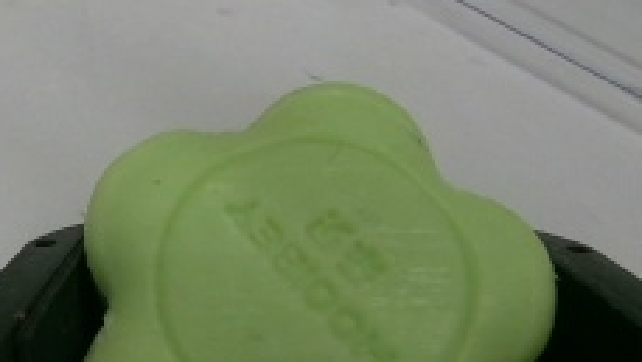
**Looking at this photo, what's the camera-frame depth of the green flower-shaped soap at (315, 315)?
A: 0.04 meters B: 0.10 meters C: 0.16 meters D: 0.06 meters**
D

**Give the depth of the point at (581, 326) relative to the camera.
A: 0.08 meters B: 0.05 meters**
A

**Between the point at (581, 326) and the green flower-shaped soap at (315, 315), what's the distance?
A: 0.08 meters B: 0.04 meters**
B

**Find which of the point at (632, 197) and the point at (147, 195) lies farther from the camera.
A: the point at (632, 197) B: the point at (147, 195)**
A

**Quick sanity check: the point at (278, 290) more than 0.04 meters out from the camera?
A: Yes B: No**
A

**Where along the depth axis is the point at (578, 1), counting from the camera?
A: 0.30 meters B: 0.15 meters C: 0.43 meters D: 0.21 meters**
B

